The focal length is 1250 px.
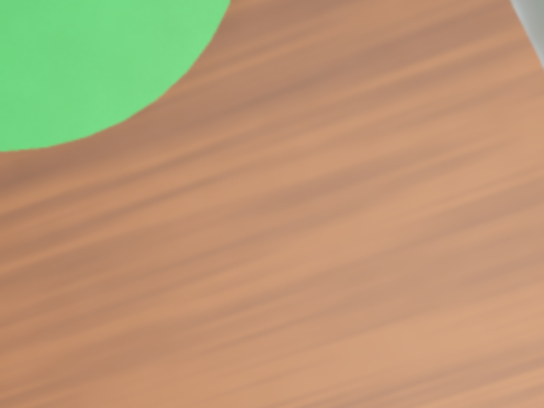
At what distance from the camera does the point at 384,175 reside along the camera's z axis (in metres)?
0.240

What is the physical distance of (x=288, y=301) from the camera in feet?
0.843

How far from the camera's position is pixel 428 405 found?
27.7 centimetres

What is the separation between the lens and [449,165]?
0.788ft
